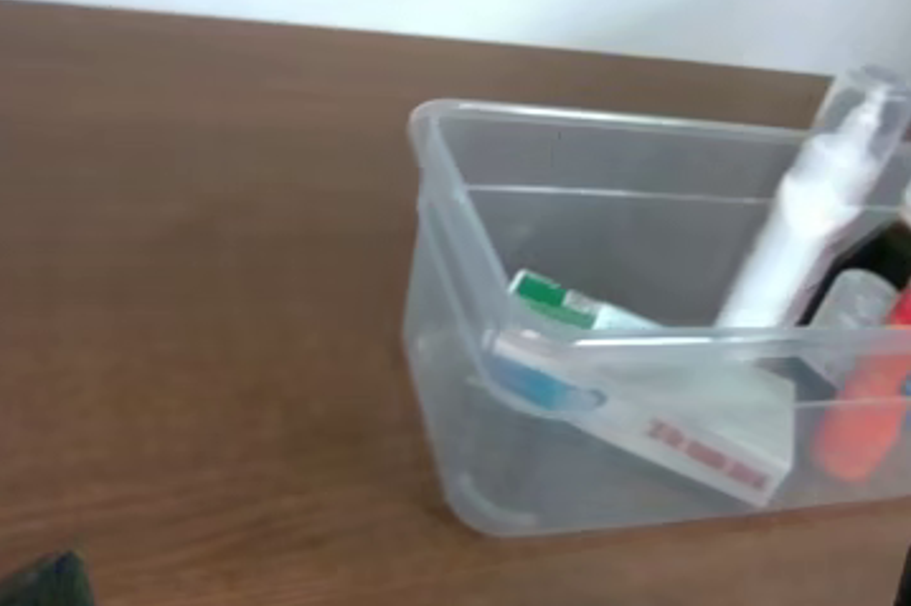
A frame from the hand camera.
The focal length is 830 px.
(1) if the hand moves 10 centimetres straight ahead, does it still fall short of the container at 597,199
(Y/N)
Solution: Y
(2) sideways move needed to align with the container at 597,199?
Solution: right 3.9 centimetres
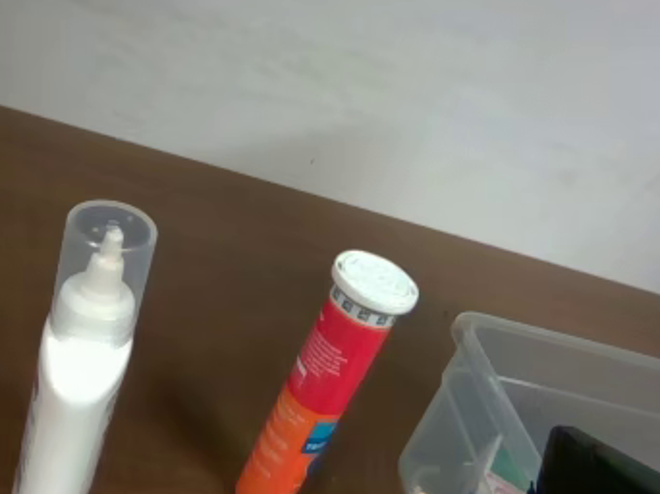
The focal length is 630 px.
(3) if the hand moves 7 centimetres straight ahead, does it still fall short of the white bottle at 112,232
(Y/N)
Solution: Y
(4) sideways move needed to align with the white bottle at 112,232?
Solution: left 4.0 centimetres
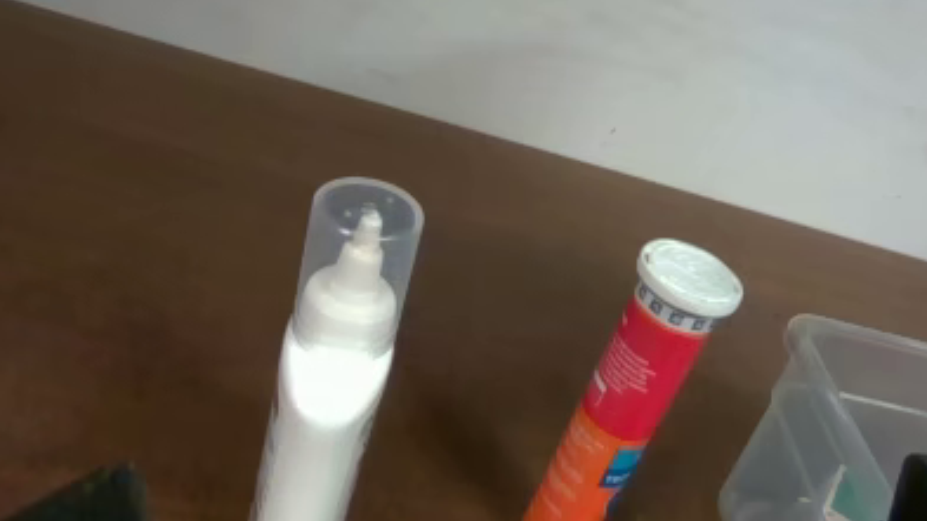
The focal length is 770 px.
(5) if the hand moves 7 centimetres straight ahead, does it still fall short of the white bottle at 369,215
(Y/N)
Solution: Y
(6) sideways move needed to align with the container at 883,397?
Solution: right 15.4 centimetres
